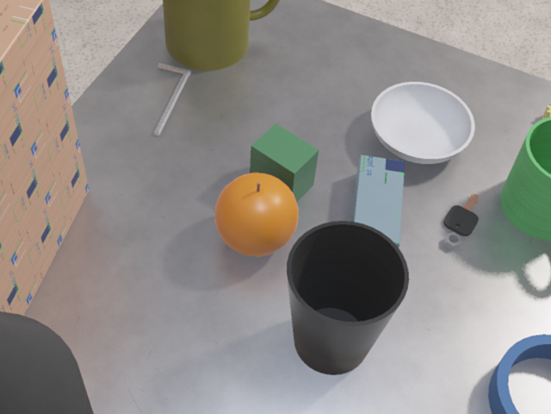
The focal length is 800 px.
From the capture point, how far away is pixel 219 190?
2.316 ft

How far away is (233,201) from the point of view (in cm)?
62.7

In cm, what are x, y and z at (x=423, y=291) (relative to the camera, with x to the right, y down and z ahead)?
(12.1, 7.0, 65.5)

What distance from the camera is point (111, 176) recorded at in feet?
2.324

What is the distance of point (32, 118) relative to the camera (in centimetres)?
55.2

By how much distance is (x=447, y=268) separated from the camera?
670mm

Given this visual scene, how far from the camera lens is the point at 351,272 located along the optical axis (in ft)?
1.974

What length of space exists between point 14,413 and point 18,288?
1.004ft

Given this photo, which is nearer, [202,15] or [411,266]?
[411,266]

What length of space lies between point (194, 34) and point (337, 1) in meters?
1.196

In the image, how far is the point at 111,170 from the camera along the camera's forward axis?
2.337ft

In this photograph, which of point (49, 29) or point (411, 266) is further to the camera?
point (411, 266)

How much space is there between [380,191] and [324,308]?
0.114 meters

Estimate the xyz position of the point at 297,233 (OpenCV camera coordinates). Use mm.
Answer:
(19, 22, 683)

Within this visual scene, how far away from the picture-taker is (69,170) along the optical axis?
64.1cm

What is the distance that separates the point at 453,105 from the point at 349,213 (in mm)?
158
